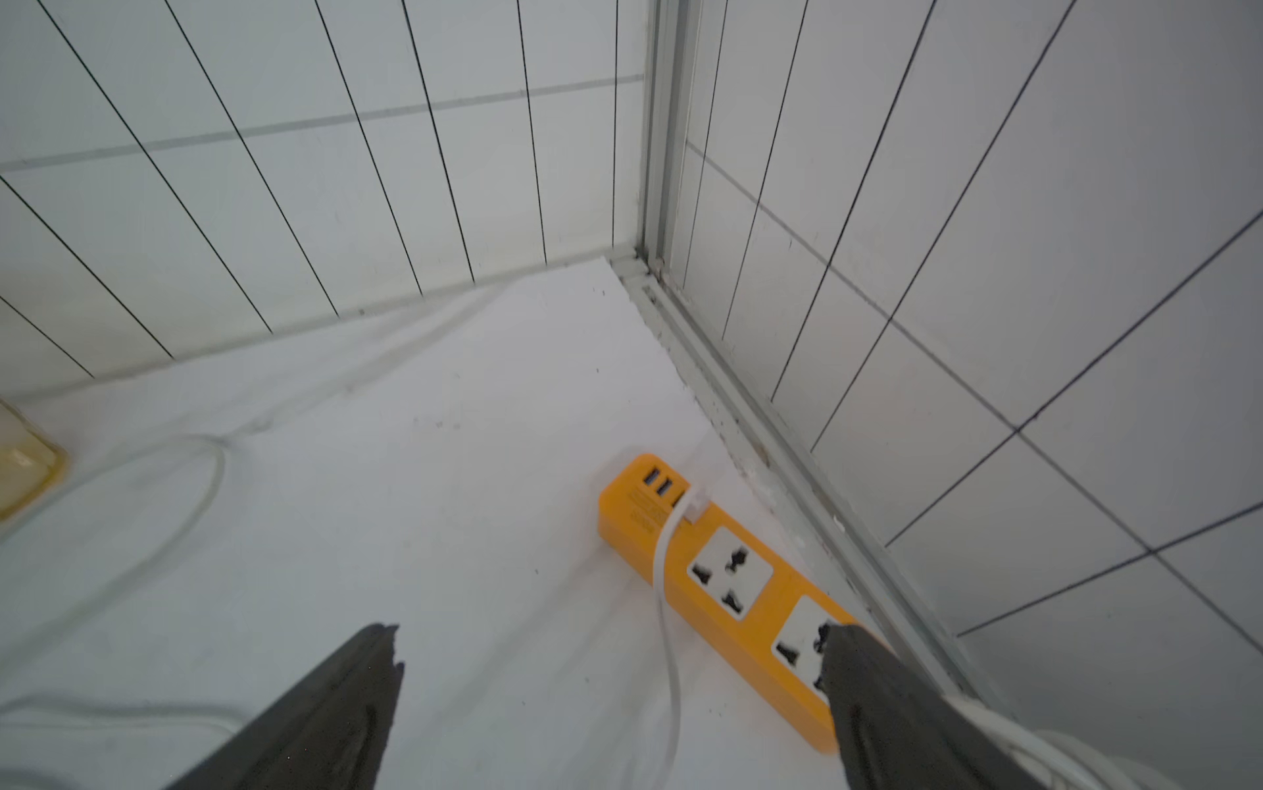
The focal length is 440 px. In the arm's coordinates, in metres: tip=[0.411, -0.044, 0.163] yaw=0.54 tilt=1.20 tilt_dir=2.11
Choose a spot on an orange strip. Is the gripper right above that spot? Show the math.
Orange strip: pixel (723, 575)
Where the gripper would land: (614, 743)
Gap right in the image ≈ 0.055 m
Gap up in the image ≈ 0.061 m
Image right, in the arm's axes = (cos(yaw), sin(yaw)) = (cos(0.54), sin(0.54)) = (0.858, 0.514)
Image up, in the arm's axes = (-sin(yaw), cos(yaw)) = (-0.514, 0.858)
Move = gap right × image right + gap up × image up = 0.055 × (0.858, 0.514) + 0.061 × (-0.514, 0.858) = (0.016, 0.081) m
New position = tip + move = (0.411, -0.044) + (0.016, 0.081) = (0.427, 0.037) m
Length of the move = √(0.016² + 0.081²) = 0.083 m
Lined up (within 0.02 m)? 0.083 ≥ 0.02, so no
